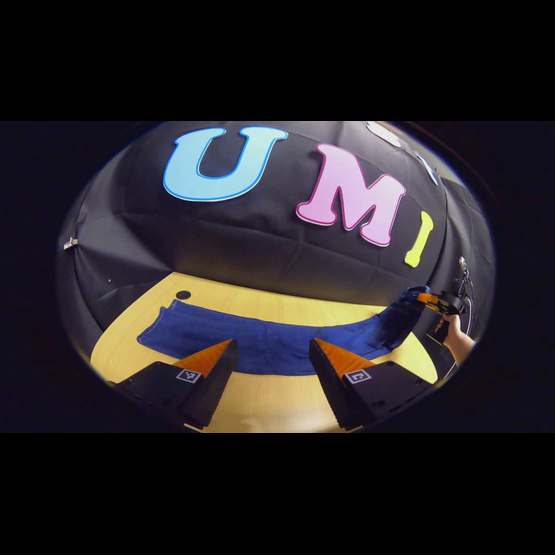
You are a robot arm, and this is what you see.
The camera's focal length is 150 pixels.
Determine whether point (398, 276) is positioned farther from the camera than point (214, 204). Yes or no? yes
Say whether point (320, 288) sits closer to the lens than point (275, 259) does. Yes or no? no
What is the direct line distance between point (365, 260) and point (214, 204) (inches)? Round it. 19 inches
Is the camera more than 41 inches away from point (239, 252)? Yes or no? no
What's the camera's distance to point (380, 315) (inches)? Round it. 19 inches
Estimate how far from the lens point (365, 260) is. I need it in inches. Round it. 17 inches
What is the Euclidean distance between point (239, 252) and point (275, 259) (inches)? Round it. 4 inches
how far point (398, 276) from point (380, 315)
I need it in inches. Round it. 8 inches
